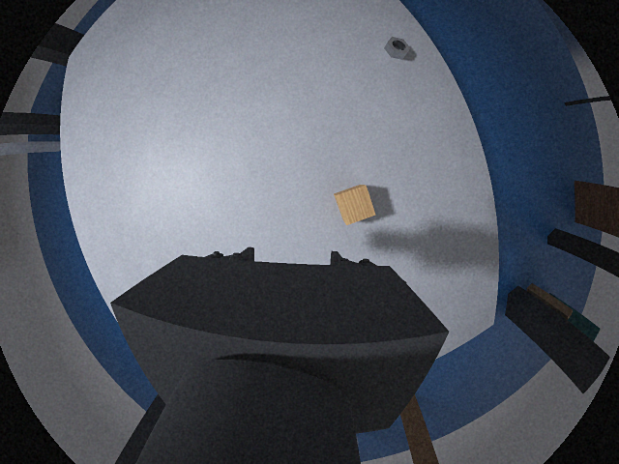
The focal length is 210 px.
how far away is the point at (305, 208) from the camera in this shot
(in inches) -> 10.5in
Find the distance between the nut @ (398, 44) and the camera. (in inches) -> 7.6in
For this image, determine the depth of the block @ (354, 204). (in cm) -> 22.7cm
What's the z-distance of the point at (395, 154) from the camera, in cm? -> 24.4cm
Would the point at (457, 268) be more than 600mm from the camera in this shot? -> No
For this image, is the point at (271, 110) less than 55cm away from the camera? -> Yes
